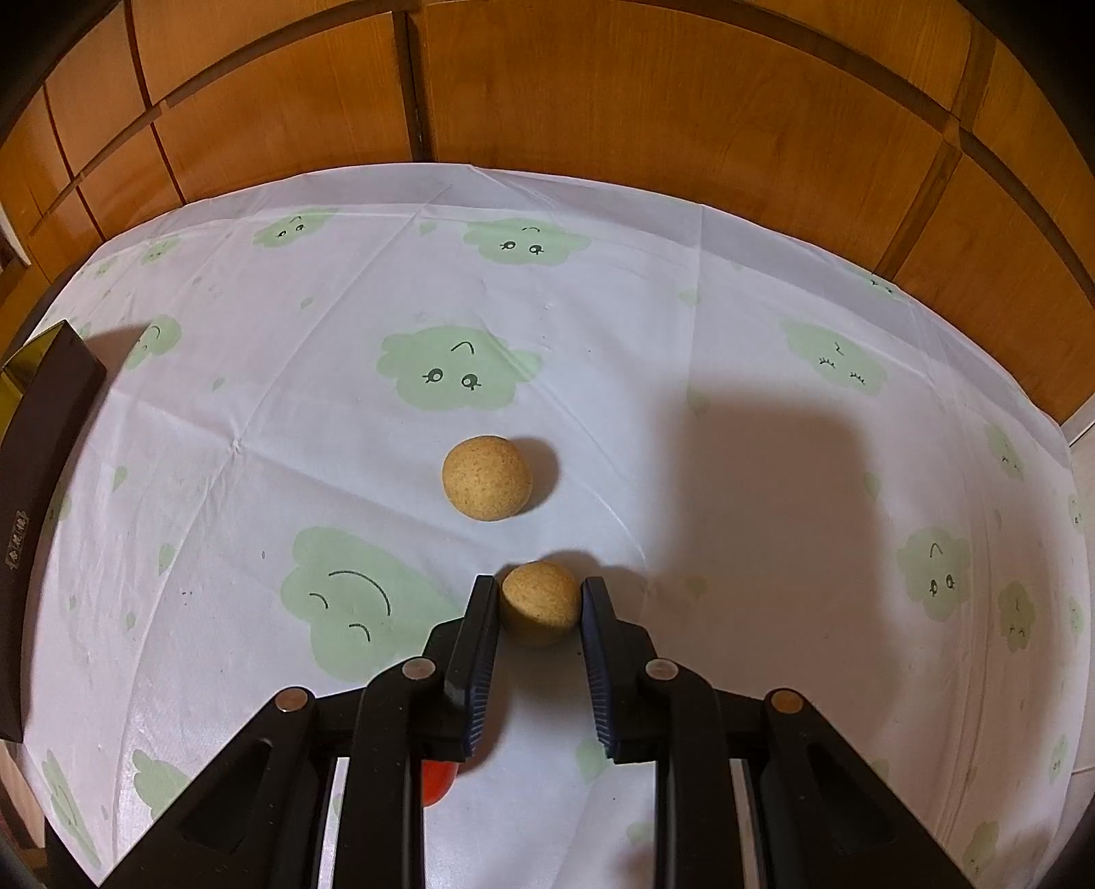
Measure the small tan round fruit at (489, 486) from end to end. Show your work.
True span ≈ 2.5 cm
Edges: (473, 438), (500, 519)
Apparent span = √((500 - 473)² + (519 - 438)²) = 85 px
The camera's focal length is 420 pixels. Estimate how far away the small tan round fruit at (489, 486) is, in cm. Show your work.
Depth = focal length · true span / apparent span = 420 · 2.5 / 85 = 12.4 cm
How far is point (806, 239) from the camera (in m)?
0.23
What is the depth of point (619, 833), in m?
0.09
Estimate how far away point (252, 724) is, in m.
0.05
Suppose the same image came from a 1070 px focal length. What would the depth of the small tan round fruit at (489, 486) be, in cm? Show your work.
Depth = focal length · true span / apparent span = 1070 · 2.5 / 85 = 31.5 cm
